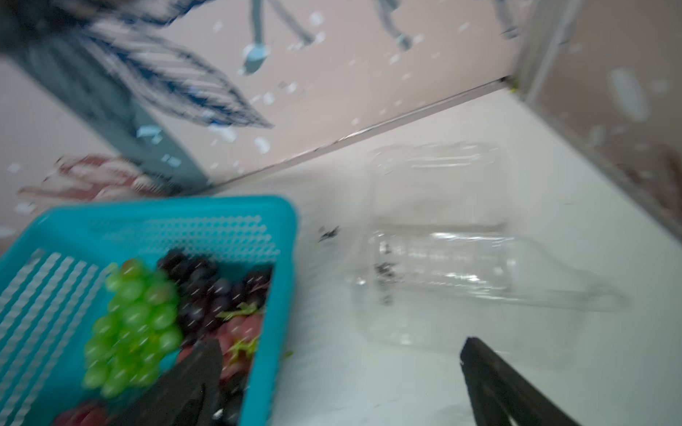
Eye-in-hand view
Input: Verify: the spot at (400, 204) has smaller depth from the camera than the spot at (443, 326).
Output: No
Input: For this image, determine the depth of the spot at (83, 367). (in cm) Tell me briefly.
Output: About 29.6 cm from the camera.
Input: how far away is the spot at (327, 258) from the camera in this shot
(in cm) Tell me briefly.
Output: 30.9 cm from the camera.
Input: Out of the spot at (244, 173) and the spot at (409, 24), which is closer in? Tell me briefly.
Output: the spot at (409, 24)
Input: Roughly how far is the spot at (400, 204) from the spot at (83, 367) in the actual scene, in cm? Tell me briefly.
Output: Best guess: 43.2 cm.
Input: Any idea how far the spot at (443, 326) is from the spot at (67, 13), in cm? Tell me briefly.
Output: They're about 49.0 cm apart.
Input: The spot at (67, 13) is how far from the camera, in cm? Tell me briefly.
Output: 25.3 cm, roughly.
